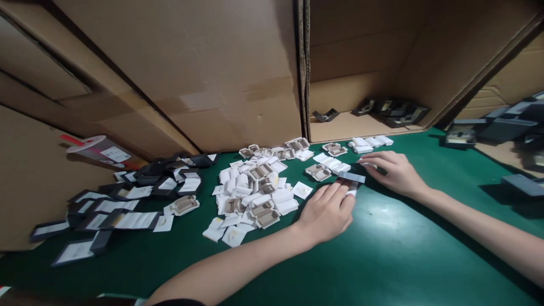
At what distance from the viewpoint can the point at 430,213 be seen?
0.768 feet

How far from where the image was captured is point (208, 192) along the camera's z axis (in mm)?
368

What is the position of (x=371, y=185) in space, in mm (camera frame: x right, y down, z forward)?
(216, 95, 299)

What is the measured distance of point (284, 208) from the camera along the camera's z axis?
0.917 feet

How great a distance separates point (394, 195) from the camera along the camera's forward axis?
0.27m

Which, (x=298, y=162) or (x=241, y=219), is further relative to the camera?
(x=298, y=162)

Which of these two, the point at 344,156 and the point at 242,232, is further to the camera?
the point at 344,156

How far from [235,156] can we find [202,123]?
16.6 centimetres

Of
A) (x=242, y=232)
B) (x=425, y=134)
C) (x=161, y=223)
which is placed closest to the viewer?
(x=242, y=232)

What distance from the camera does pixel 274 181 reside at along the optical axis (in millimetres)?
321

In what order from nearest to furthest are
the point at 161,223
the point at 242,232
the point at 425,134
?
the point at 242,232, the point at 161,223, the point at 425,134

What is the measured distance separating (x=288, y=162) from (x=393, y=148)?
12.32 inches

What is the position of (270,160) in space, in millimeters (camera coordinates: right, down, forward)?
(-12, 26, 384)

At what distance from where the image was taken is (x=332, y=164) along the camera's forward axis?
355 mm

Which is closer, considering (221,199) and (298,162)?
(221,199)

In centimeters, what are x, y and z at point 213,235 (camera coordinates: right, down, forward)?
(-12.6, 22.4, 27.4)

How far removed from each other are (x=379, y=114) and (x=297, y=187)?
468 millimetres

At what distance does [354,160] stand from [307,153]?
12.6 cm

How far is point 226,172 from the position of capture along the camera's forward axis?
0.39m

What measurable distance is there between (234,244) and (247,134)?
34.2cm

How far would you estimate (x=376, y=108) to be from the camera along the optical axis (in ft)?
1.59

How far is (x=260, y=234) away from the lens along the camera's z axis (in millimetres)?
267

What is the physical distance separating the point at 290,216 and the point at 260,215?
0.210ft
